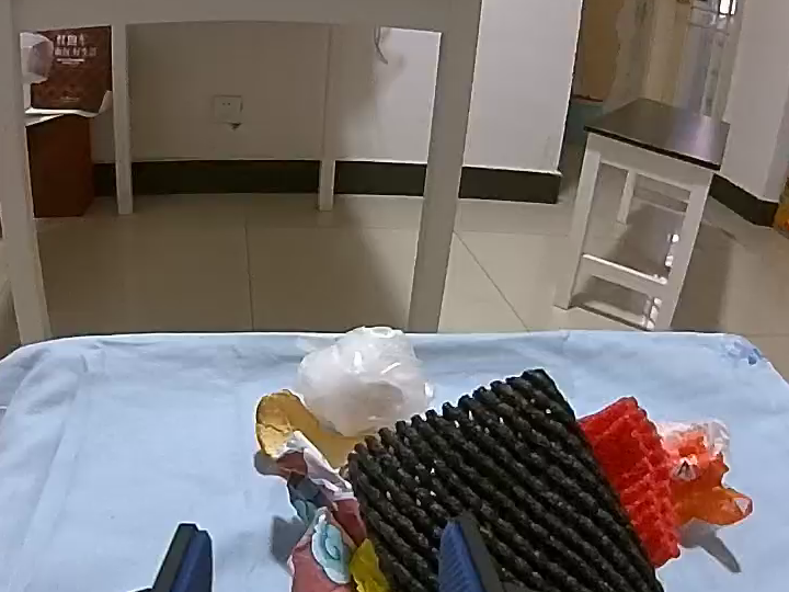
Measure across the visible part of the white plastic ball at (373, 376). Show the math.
Actual size: about 5.9 cm
Edge pixels: (307, 408), (416, 357)
Size in the image = sqrt((416 - 307)^2 + (408 - 357)^2) = 120 px
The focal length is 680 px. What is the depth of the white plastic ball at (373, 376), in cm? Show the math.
Depth = focal length * actual size / size in the image = 680 * 5.9 / 120 = 33.4 cm
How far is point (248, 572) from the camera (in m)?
0.275
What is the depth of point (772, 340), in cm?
154.9
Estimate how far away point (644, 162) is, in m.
1.281
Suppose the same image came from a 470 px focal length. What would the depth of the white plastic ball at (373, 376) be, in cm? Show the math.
Depth = focal length * actual size / size in the image = 470 * 5.9 / 120 = 23.1 cm
